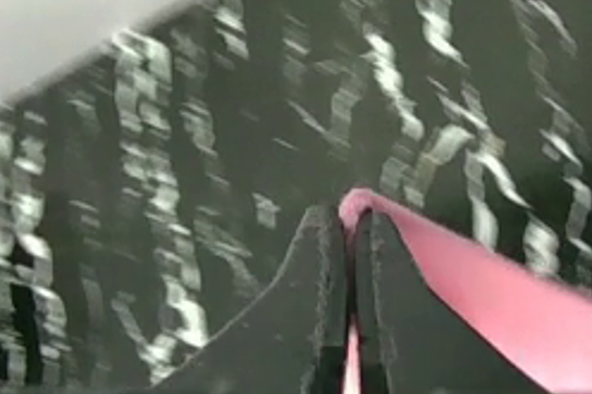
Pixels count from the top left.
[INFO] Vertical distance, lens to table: 34.8 cm.
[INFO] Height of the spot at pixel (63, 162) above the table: 0.0 cm.
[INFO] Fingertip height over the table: 23.2 cm.
